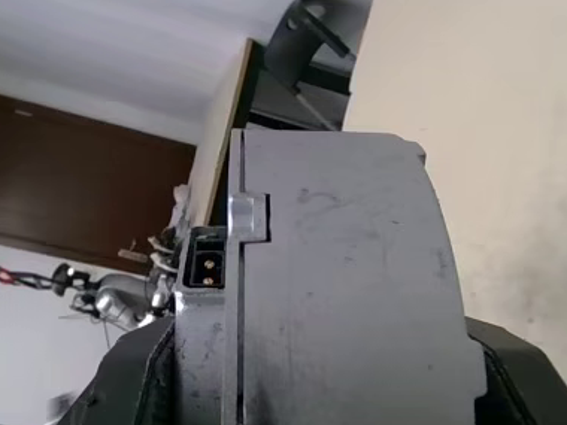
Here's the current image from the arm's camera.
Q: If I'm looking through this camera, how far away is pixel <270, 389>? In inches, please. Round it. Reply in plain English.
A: Relative to the camera, pixel <270, 389> sits at a depth of 3 inches.
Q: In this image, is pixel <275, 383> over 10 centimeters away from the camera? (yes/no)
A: No.
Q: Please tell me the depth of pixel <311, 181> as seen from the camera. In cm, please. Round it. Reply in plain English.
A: The estimated depth of pixel <311, 181> from the camera is 9 centimeters.
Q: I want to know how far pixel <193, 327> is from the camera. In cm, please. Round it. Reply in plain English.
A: The camera is separated from pixel <193, 327> by 8 centimeters.
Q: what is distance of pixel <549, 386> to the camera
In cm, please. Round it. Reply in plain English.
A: The camera is separated from pixel <549, 386> by 7 centimeters.
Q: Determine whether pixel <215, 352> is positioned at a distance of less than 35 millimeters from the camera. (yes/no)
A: No.
